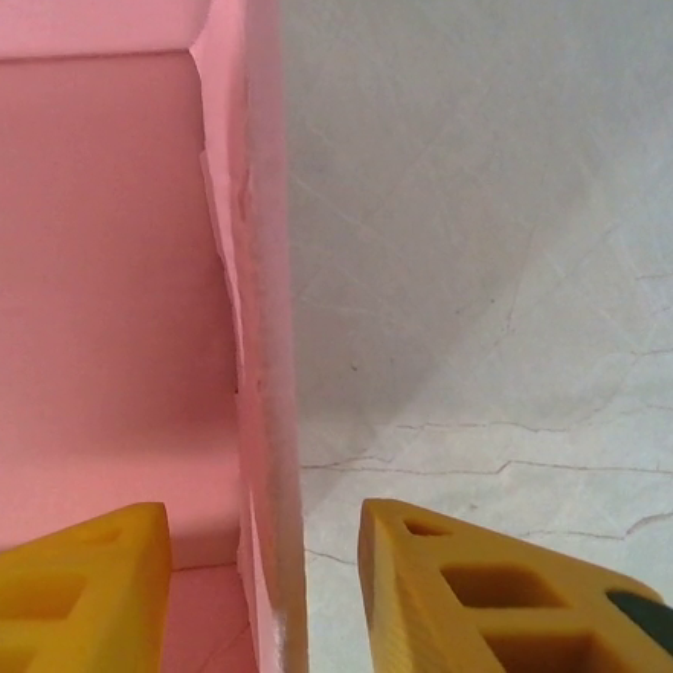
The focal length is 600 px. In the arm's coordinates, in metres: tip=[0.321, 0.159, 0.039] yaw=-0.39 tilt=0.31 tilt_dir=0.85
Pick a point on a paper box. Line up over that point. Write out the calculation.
Paper box: pixel (32, 330)
Going straight down, the gripper lands at: (263, 534)
Error right in the picture ~ -0.040 m
Error up in the picture ~ 0.028 m
Picture right, in the arm's axes = (cos(yaw), sin(yaw)) = (cos(-0.39), sin(-0.39)) = (0.925, -0.380)
Picture up, in the arm's axes = (-sin(yaw), cos(yaw)) = (0.380, 0.925)
Move = error right * picture right + error up * picture up = -0.040 * (0.925, -0.380) + 0.028 * (0.380, 0.925) = (-0.026, 0.041) m
Target = tip + move = (0.321, 0.159) + (-0.026, 0.041) = (0.295, 0.200) m
Length of the move = sqrt((-0.026)**2 + 0.041**2) = 0.049 m
Lined up already (within 0.02 m)? 0.049 >= 0.02, so no
